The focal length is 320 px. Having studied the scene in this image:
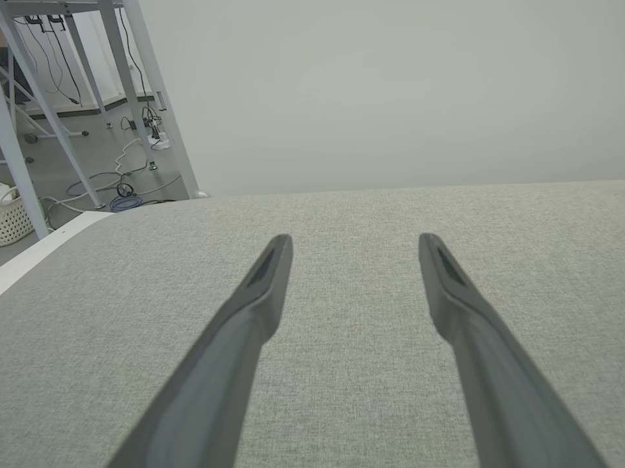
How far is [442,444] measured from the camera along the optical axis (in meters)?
0.16

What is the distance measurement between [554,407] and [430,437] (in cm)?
14.0

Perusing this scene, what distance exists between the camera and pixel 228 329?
7.1 cm

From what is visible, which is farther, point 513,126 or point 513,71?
point 513,126

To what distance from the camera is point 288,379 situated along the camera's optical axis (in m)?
0.20

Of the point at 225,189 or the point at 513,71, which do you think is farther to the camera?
the point at 225,189

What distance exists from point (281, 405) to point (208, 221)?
0.803 ft

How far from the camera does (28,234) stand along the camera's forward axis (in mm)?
1149

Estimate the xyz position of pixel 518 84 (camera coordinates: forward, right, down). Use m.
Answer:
(0.515, 0.362, -0.265)

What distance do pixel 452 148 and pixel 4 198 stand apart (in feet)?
4.63

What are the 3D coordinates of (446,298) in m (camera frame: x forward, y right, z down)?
(0.079, 0.034, 0.017)

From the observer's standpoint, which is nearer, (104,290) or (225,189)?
(104,290)

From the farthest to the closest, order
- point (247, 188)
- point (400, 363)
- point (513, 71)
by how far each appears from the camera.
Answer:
point (247, 188)
point (513, 71)
point (400, 363)

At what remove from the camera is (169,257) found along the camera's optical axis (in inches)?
12.87

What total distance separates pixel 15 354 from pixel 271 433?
0.718ft

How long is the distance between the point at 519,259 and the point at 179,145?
64.0cm

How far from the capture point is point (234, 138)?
0.64 metres

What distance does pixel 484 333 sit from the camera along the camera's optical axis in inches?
2.63

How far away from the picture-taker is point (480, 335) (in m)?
0.07

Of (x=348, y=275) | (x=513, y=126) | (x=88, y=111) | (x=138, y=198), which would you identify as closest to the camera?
(x=348, y=275)

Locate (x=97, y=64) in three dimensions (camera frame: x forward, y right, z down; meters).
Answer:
(2.390, -1.588, -1.263)

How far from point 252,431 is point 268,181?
559 millimetres

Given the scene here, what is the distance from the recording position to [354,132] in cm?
60.3
